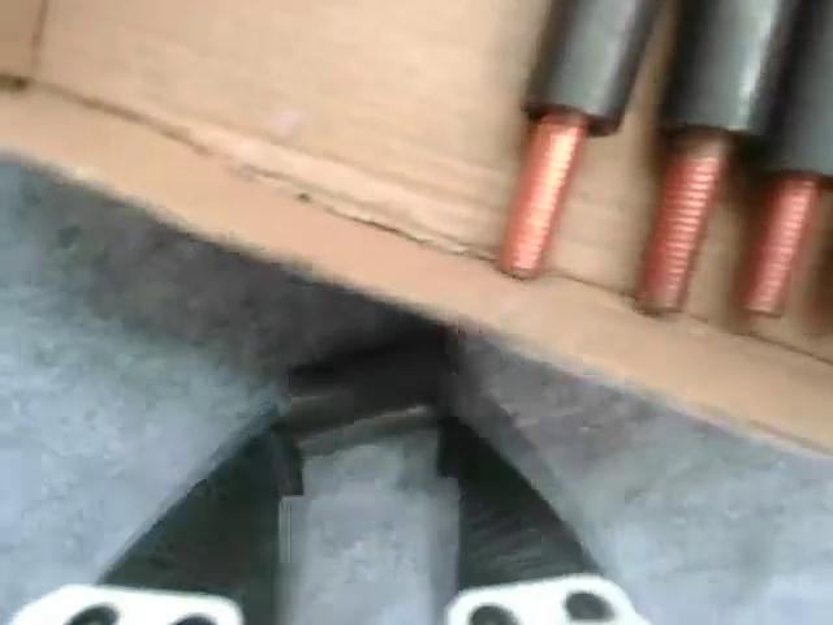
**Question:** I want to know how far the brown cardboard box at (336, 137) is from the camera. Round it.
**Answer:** 12 centimetres

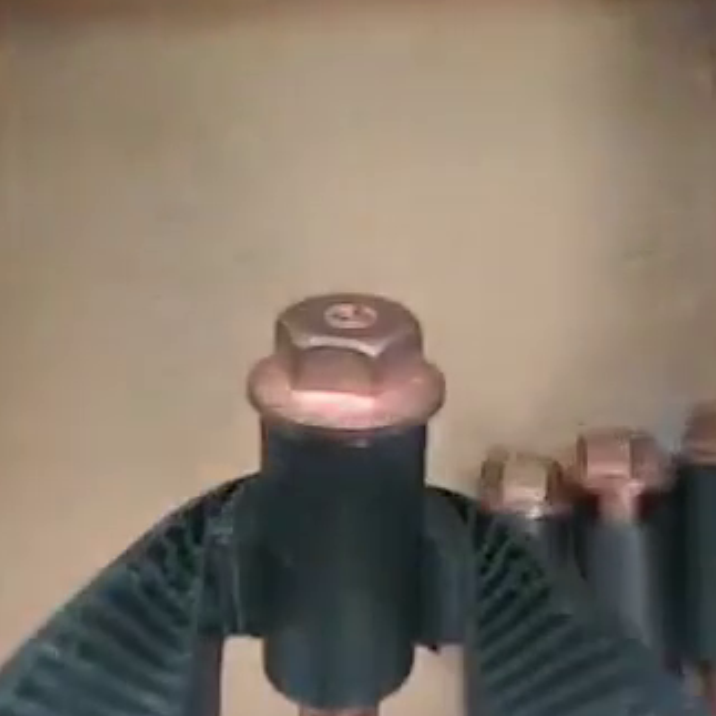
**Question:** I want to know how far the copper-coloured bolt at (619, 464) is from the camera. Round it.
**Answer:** 18 centimetres

